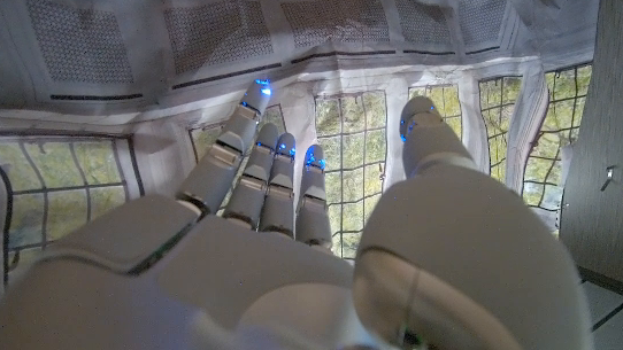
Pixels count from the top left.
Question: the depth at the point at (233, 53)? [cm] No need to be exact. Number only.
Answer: 43

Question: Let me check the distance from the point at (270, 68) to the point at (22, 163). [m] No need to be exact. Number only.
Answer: 0.39

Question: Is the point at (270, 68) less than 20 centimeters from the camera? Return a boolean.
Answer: False

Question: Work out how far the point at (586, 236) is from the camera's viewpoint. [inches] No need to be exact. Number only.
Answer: 59

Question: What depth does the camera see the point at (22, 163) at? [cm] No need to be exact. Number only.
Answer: 35

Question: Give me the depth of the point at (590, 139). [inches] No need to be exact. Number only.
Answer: 56

